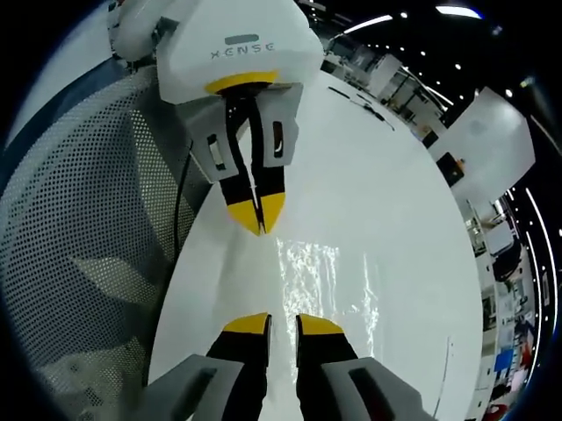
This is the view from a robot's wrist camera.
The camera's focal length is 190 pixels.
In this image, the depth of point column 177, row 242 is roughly 19.7 cm.
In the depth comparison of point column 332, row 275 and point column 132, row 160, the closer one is point column 132, row 160.
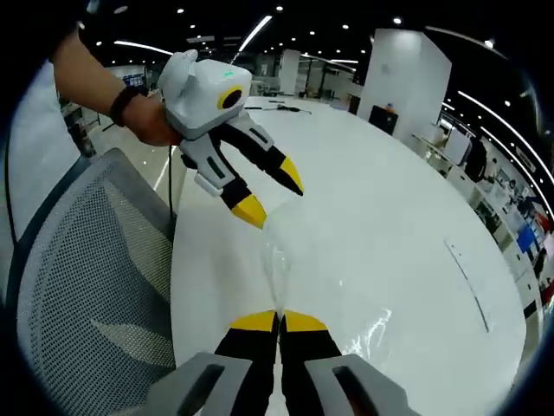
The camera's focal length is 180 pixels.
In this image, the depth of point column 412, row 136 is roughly 163.2 cm.
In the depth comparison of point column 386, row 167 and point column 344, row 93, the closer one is point column 386, row 167.
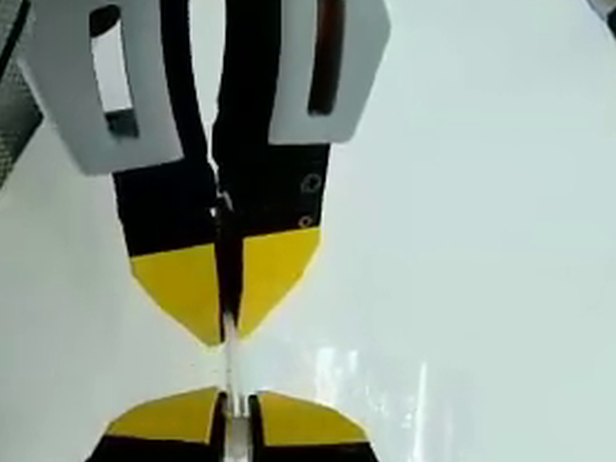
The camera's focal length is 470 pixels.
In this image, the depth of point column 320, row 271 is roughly 25.5 cm.
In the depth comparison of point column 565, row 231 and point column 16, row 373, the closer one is point column 16, row 373.
